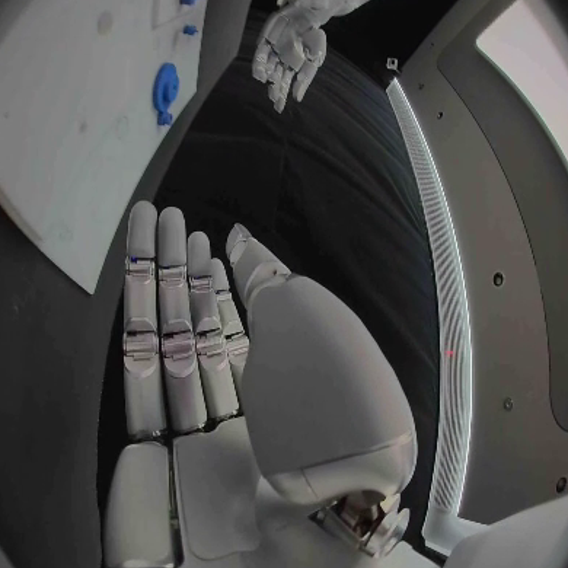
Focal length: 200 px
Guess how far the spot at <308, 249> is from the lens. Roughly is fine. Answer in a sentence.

In camera coordinates, the spot at <308, 249> has a depth of 33 inches.

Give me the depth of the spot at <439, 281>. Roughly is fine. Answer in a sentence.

The spot at <439, 281> has a depth from the camera of 46 inches.

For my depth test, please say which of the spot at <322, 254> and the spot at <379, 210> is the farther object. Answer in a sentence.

Comparing how far the spot at <322, 254> and the spot at <379, 210> are from the camera, the farther is the spot at <379, 210>.

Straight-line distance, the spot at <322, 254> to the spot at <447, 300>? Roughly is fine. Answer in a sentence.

The distance of the spot at <322, 254> from the spot at <447, 300> is about 40 inches.

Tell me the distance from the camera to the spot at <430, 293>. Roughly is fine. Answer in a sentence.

The z-distance from the camera to the spot at <430, 293> is 46 inches.

